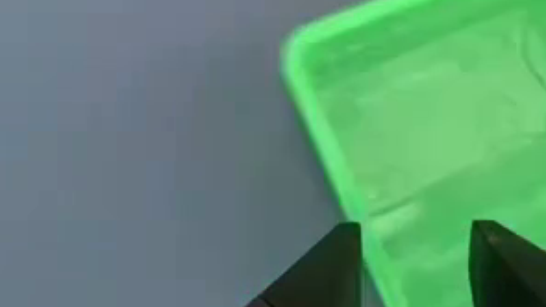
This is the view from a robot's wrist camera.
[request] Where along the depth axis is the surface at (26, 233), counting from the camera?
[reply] around 0.185 metres
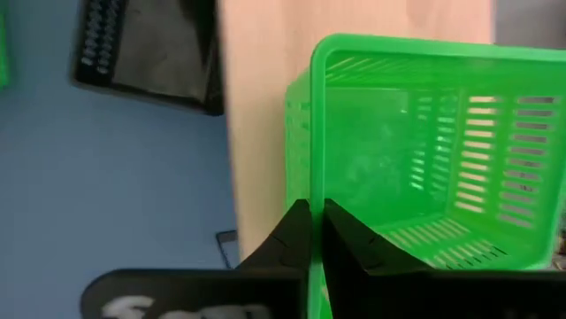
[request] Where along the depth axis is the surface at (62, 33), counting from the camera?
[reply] around 0.242 metres
